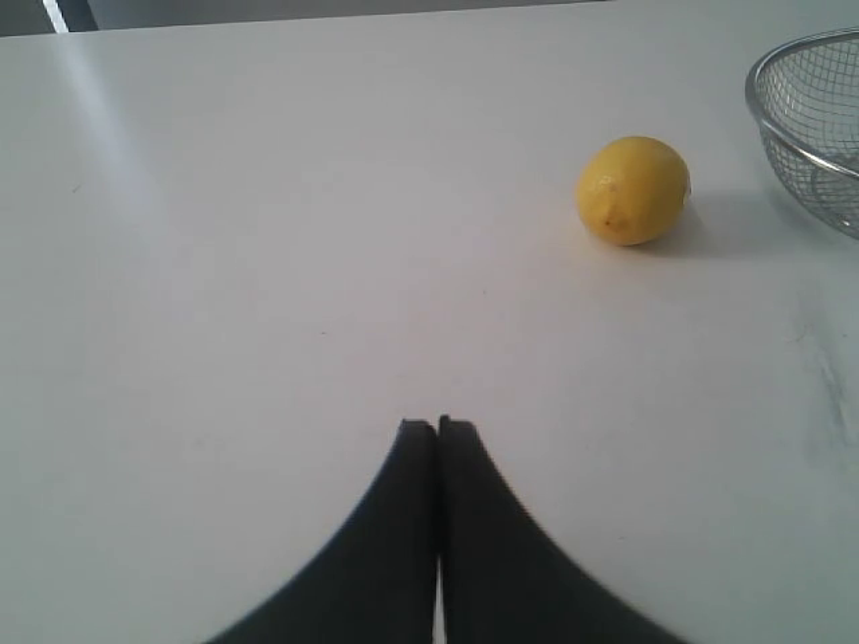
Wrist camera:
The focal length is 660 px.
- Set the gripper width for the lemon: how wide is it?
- 5.7 centimeters
